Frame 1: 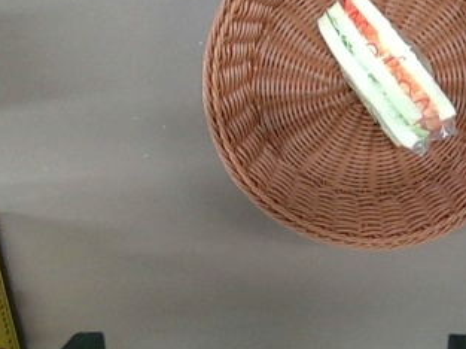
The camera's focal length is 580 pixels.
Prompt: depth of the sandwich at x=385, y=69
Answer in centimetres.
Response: 43.1 cm

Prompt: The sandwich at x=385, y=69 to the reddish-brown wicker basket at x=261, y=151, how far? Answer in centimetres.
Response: 15.7 cm

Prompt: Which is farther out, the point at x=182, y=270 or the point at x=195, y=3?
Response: The point at x=182, y=270

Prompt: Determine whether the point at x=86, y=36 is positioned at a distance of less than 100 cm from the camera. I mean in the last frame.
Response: Yes

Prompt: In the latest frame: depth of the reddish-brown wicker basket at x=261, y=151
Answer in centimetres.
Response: 54.6 cm

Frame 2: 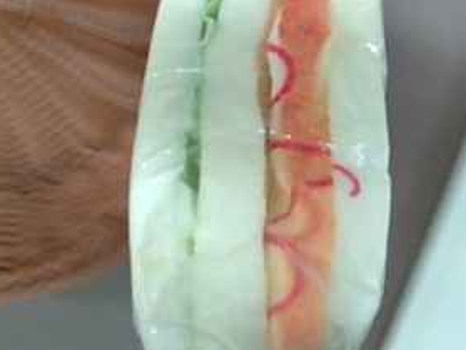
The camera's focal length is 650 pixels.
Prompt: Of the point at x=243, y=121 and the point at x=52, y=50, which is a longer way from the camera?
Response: The point at x=52, y=50

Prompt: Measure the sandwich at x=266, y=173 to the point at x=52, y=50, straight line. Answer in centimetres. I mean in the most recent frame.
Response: 22.8 cm

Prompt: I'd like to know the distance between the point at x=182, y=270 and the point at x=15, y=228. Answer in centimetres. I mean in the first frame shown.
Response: 17.7 cm

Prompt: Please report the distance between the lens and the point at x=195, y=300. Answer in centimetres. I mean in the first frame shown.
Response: 63.3 cm

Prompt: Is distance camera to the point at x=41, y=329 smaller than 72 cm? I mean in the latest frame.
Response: Yes

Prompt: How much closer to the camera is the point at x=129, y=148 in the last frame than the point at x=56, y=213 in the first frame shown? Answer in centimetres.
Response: 30.7 cm

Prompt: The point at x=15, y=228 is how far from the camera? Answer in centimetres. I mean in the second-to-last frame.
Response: 64.0 cm

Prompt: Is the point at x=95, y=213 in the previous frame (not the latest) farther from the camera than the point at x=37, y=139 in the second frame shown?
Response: Yes

